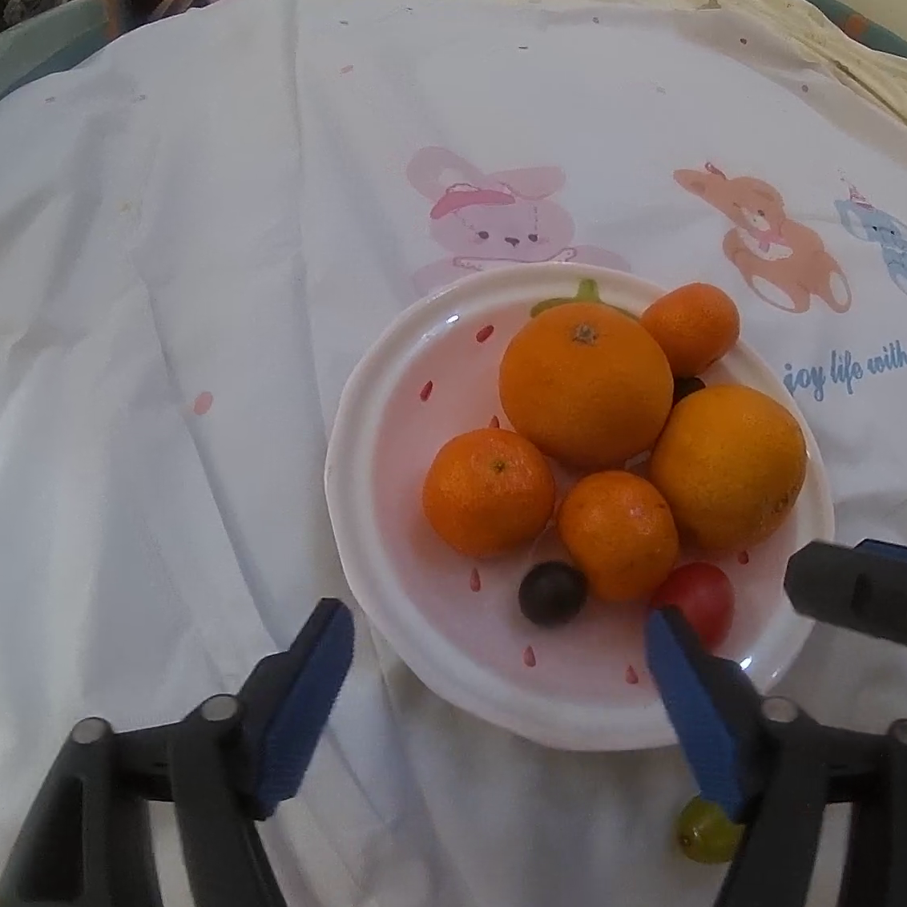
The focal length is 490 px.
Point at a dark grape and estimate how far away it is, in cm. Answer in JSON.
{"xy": [550, 593], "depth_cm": 15.4}
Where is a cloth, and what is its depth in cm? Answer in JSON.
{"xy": [175, 368], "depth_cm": 17.7}
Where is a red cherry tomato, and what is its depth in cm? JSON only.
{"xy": [699, 598], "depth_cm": 15.0}
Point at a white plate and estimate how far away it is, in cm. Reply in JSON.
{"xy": [374, 417], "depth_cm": 17.5}
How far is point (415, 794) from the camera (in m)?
0.13
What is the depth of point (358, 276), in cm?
20.8
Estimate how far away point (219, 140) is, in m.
0.23
